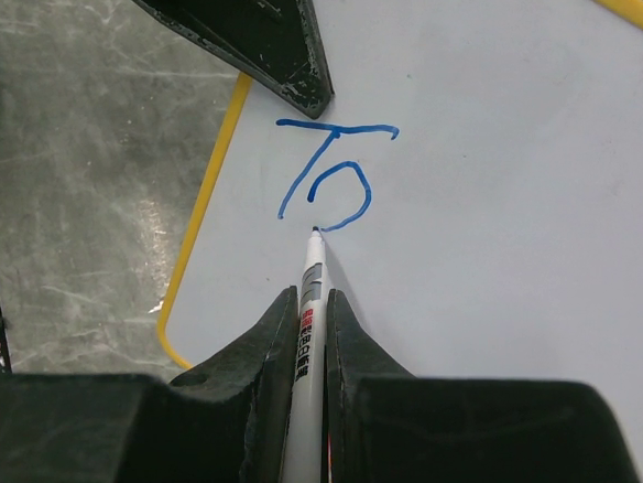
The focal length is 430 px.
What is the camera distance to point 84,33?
14.12 inches

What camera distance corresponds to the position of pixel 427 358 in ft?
0.706

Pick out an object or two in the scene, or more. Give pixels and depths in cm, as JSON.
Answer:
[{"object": "marker", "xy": [312, 274], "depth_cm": 16.3}, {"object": "board", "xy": [497, 205], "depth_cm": 17.1}]

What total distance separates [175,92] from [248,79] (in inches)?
7.76

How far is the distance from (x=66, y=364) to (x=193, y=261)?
0.147m

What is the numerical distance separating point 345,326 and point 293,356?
2.1 cm

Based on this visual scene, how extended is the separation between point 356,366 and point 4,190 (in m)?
0.352

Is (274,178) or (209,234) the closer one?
(274,178)

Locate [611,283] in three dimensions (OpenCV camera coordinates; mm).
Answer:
(116, 17, 169)

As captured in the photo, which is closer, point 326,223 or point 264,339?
point 264,339

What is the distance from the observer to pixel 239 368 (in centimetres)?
8.3

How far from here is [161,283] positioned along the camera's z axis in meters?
0.319

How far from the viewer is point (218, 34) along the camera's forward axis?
166mm

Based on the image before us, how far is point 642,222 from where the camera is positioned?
0.155 meters

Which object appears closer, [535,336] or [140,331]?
[535,336]

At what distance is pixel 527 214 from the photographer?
16.8 centimetres

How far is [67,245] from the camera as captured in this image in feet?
1.056

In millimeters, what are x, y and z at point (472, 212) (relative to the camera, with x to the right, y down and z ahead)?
(62, -12, 176)
